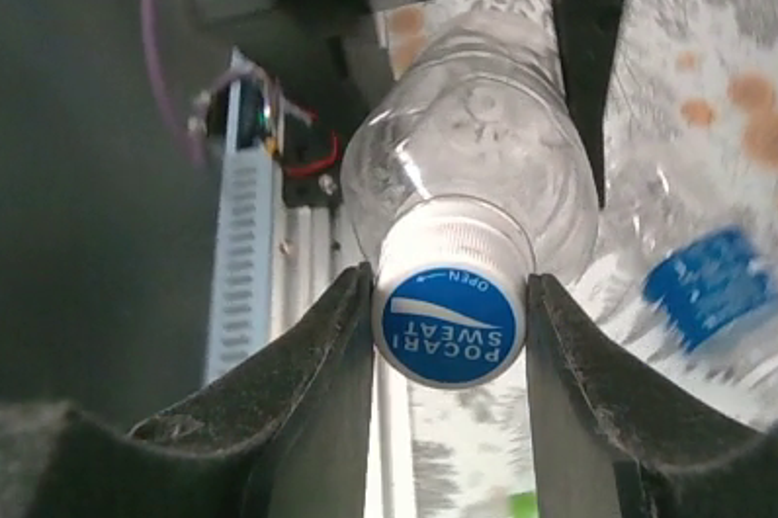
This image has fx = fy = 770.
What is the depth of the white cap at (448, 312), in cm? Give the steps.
True span ≈ 3.6 cm
Edges: (440, 387), (463, 197)
Apparent span = √((463 − 440)² + (387 − 197)²) = 191 px
Distance = focal length × true span / apparent span = 770 × 3.6 / 191 = 14.5 cm
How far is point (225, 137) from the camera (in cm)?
58.6
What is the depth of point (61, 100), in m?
0.641
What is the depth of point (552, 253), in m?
0.178
